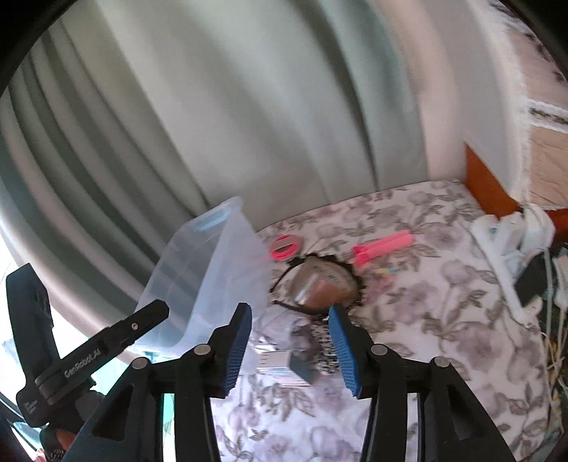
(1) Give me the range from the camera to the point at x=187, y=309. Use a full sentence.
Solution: In camera coordinates, the point at x=187, y=309 has a depth of 45.3 centimetres.
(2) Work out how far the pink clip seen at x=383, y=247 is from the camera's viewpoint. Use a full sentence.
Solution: From the lens, the pink clip seen at x=383, y=247 is about 34.6 centimetres away.
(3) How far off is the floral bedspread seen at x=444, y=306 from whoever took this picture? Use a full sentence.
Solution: The depth of the floral bedspread seen at x=444, y=306 is 24.2 centimetres.
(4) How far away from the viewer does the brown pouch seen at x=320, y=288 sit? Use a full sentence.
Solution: Looking through the camera, the brown pouch seen at x=320, y=288 is about 28.5 centimetres away.
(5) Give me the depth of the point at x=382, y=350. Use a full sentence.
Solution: The image puts the point at x=382, y=350 at a depth of 7.3 centimetres.
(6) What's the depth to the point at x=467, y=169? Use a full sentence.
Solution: The point at x=467, y=169 has a depth from the camera of 31.9 centimetres.
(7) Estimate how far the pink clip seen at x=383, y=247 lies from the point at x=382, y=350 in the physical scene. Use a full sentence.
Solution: The segment joining the point at x=382, y=350 and the pink clip seen at x=383, y=247 has a length of 30.4 centimetres.
